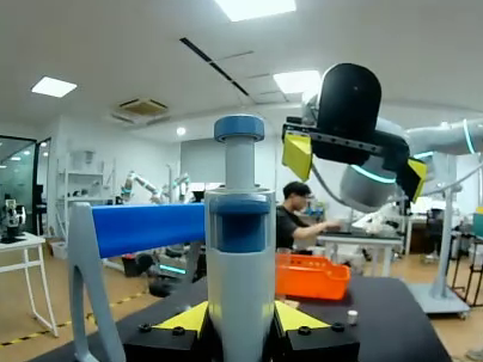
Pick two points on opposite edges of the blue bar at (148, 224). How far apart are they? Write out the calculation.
True size ≈ 6.7 cm
Endpoints: (148, 204), (149, 249)
Apparent size = sqrt((149 - 148)^2 + (249 - 204)^2) = 45 px
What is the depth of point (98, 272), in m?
0.264
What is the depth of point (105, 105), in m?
3.713
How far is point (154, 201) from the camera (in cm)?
298.8
